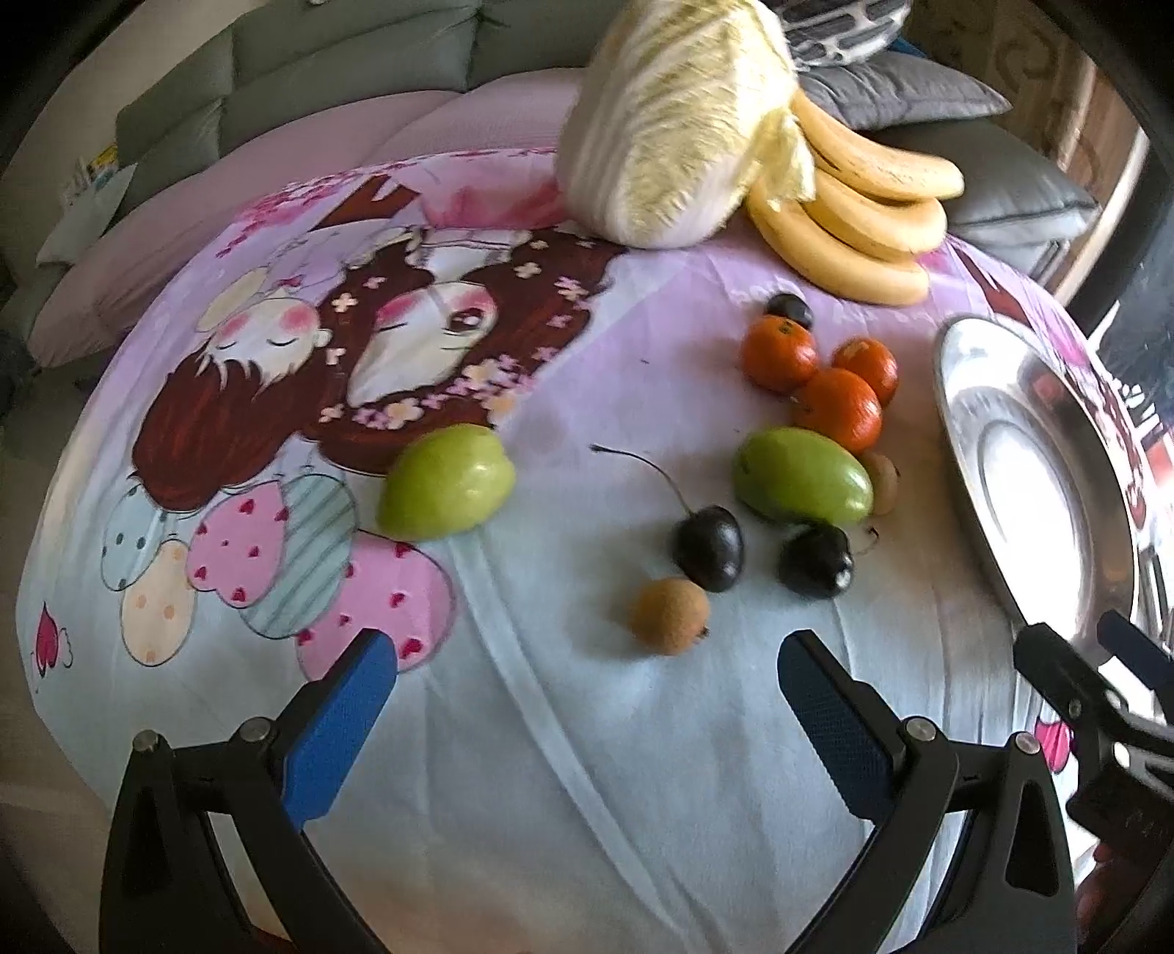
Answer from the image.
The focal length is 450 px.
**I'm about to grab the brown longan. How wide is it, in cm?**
2.6

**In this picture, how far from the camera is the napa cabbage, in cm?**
15.3

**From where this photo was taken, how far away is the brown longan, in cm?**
13.4

